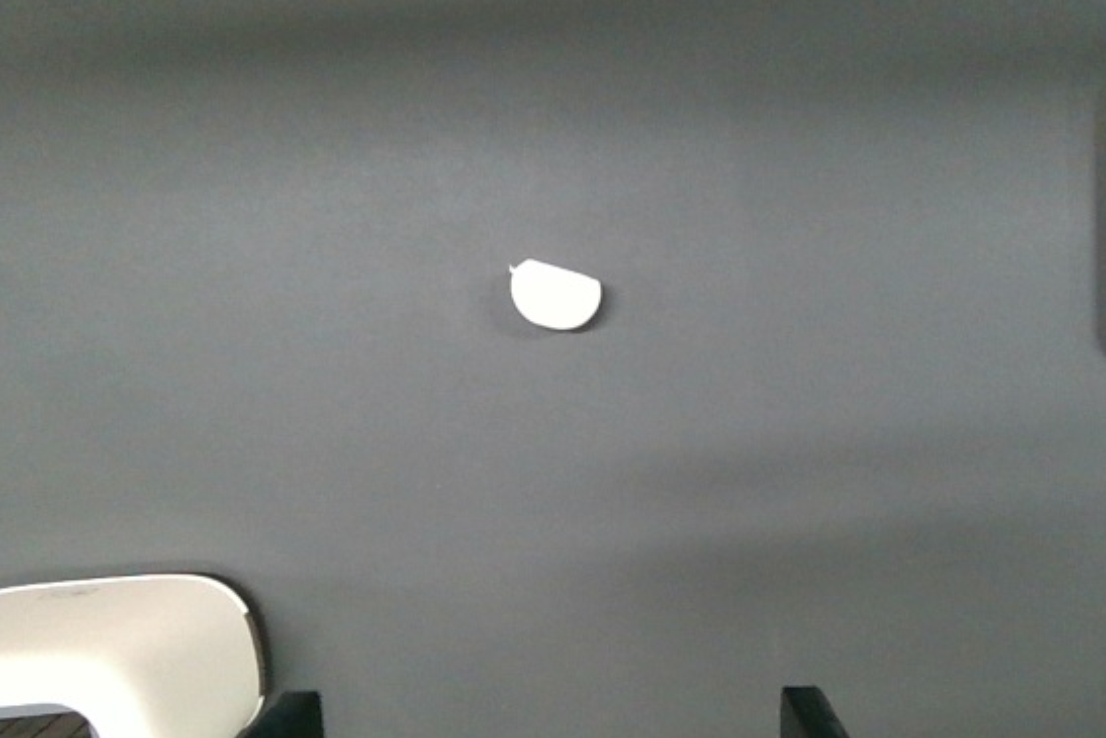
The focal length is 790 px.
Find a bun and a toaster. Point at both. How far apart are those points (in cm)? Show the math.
Bun: at (555, 294), depth ≈ 54.1 cm
Toaster: at (104, 680), depth ≈ 44.7 cm
Gap in the image plane ≈ 34.9 cm
Depth gap = 54.1 - 44.7 = 9.4 cm
Distance = √(gap in the image plane² + depth gap²) = √(34.9² + 9.4²) = 36.1 cm
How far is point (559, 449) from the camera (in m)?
0.588
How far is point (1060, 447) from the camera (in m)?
0.591
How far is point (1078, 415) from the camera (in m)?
0.587
